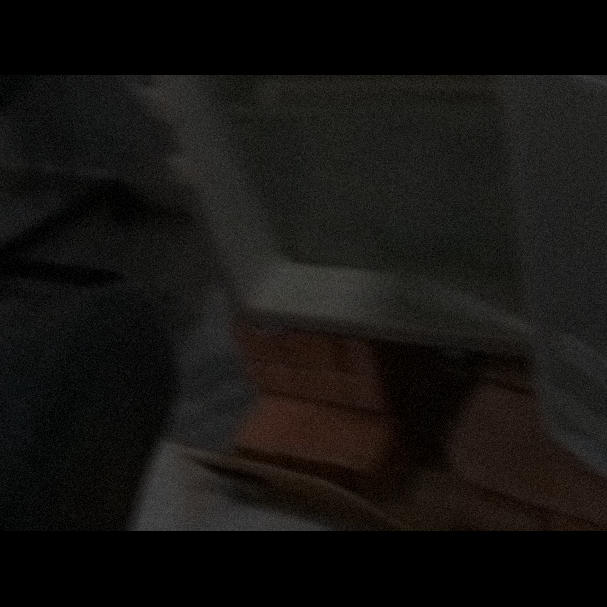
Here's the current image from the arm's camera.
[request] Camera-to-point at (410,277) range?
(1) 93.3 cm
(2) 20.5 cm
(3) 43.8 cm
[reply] 1
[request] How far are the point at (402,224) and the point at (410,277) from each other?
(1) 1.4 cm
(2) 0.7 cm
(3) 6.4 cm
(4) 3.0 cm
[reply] 3
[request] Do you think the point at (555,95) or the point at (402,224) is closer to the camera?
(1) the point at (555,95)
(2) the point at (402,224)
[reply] 1
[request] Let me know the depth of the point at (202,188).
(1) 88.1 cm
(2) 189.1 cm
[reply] 1
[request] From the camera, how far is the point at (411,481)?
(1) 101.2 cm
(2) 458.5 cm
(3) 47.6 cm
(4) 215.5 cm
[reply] 1
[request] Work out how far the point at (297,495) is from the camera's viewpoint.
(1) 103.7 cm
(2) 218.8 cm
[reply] 1
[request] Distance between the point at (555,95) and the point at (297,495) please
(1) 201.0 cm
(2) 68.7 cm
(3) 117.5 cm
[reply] 2
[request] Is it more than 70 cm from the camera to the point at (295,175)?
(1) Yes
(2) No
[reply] 1
